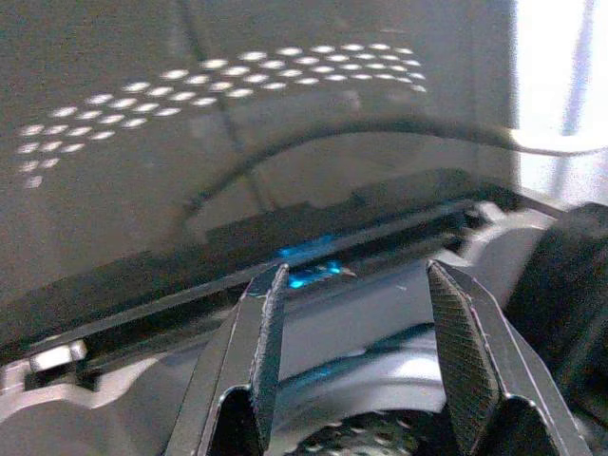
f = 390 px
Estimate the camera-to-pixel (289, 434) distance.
approx. 41.3 cm

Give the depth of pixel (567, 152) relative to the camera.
approx. 33.9 cm

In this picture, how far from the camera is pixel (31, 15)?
approx. 19.7 cm

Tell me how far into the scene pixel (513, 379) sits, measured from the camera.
approx. 6.6 cm

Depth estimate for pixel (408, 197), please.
approx. 32.4 cm

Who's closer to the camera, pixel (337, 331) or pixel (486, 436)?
pixel (486, 436)

